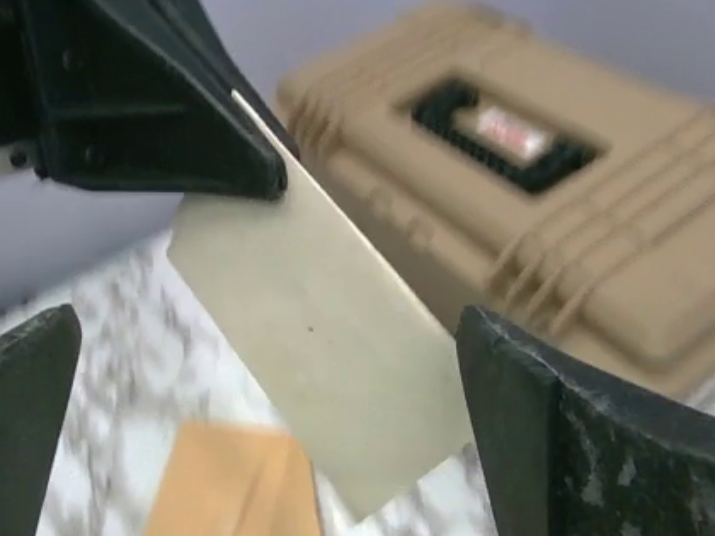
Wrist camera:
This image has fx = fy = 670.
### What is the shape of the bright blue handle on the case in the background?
The handle on the case is black rather than bright blue, and it is roughly rectangular.

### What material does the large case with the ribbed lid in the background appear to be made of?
Hard moulded plastic

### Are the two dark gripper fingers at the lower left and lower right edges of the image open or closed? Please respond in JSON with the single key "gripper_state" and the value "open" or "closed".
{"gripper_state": "open"}

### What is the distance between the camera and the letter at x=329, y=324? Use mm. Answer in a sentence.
I'd say 188 millimetres.

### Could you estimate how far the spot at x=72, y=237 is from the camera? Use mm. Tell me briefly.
815 millimetres or so.

